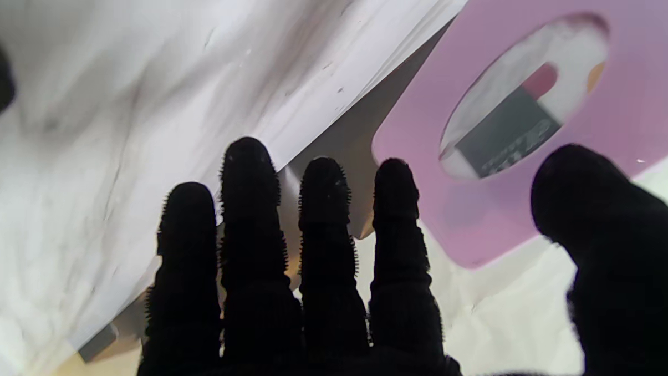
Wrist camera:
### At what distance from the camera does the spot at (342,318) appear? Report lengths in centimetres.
9.1 centimetres

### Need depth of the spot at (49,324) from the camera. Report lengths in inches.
13.1 inches

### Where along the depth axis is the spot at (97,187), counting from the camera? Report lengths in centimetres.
19.6 centimetres

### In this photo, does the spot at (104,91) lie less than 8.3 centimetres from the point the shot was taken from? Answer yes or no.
No

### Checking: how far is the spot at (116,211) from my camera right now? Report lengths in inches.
9.3 inches

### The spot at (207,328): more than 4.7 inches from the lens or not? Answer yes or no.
No

